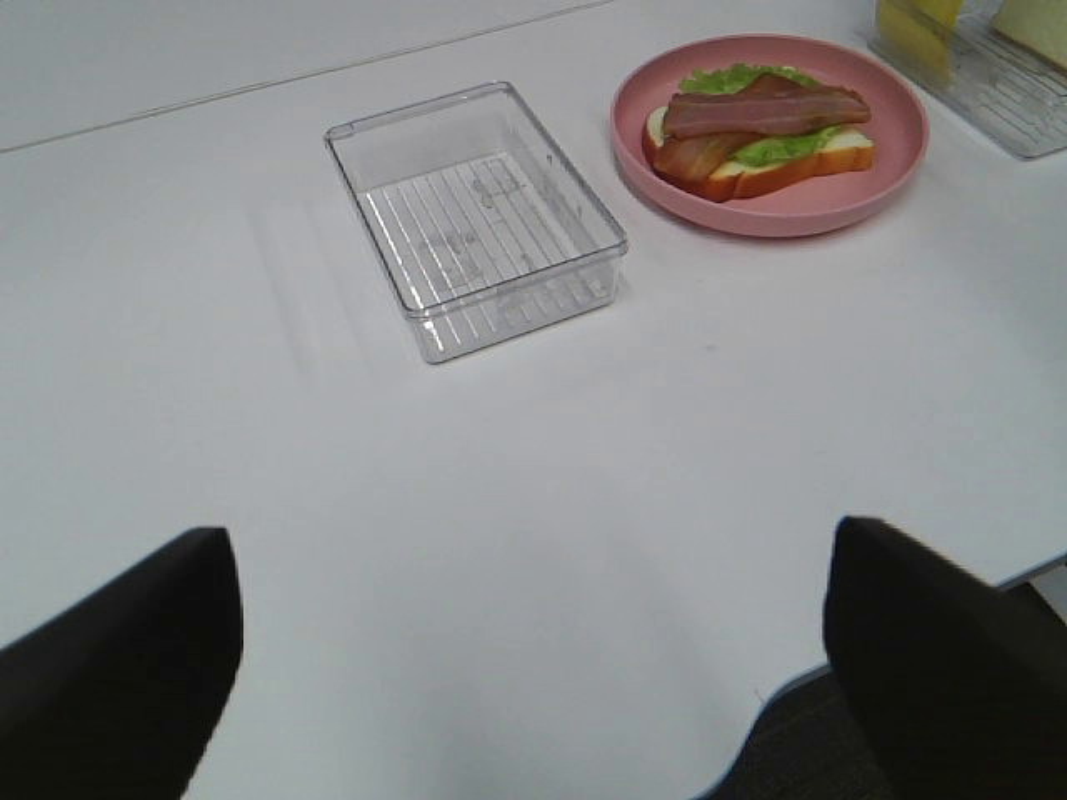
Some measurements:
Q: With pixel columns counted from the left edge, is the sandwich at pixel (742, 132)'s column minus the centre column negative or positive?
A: positive
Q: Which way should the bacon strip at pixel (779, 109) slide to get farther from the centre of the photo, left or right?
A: right
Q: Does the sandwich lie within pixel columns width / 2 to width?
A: yes
